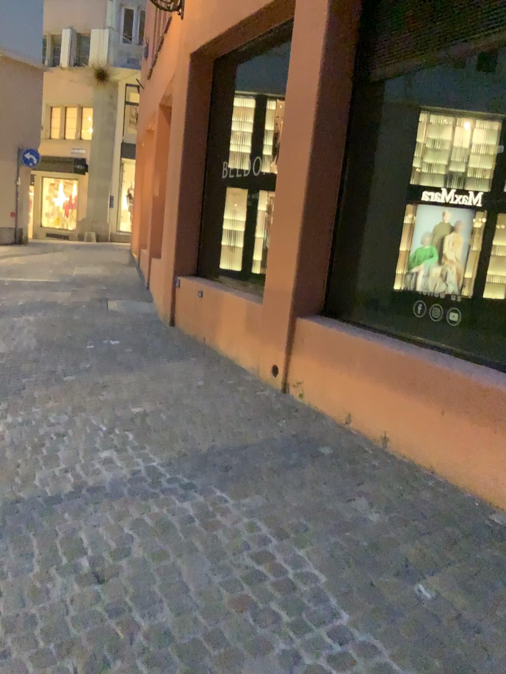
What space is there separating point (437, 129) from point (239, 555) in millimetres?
2845

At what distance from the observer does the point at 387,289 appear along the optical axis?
4.03 m

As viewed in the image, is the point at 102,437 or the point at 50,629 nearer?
the point at 50,629

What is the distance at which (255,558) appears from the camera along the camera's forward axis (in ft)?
7.52

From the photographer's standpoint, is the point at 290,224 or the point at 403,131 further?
the point at 290,224

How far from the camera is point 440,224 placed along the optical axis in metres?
3.58

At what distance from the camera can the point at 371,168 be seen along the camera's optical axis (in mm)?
4195

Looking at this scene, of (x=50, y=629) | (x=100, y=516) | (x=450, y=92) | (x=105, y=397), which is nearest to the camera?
(x=50, y=629)

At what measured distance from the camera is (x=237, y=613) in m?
1.95

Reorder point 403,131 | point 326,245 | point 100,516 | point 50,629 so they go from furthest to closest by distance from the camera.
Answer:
point 326,245 → point 403,131 → point 100,516 → point 50,629

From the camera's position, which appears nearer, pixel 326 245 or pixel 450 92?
pixel 450 92

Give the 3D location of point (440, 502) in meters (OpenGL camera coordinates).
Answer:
(0.95, -0.87, -2.83)

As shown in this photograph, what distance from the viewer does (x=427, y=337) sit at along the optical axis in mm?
3623

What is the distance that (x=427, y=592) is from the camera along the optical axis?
214 cm

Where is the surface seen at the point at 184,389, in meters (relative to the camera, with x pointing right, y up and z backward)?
(-0.55, -0.49, -4.55)

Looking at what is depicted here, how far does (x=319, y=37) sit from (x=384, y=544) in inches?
146

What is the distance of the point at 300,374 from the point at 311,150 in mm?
1770

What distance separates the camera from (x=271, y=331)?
190 inches

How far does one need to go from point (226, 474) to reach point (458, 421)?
1.30 meters

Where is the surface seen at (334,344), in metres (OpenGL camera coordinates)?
(0.60, -0.11, -4.09)

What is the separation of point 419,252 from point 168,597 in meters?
2.68

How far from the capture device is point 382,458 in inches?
132

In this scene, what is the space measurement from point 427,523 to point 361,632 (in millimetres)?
861
